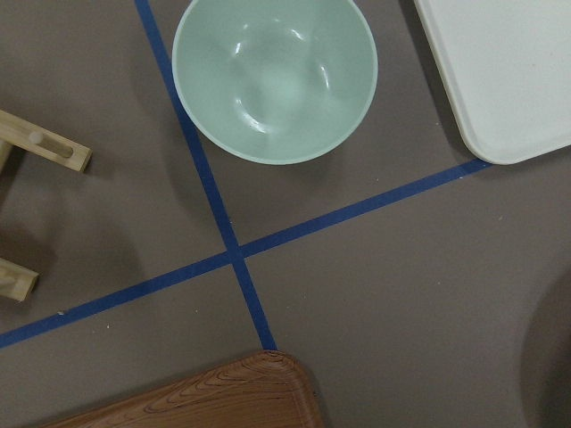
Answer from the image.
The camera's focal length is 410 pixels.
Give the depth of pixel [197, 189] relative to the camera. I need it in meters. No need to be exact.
0.32 meters

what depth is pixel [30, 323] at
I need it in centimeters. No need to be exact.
31 centimeters

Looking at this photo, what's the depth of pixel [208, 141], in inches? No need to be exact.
13 inches

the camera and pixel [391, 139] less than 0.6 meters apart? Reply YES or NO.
YES

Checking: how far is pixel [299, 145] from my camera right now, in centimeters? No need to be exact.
30 centimeters

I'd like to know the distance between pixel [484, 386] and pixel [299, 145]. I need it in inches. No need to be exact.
9 inches

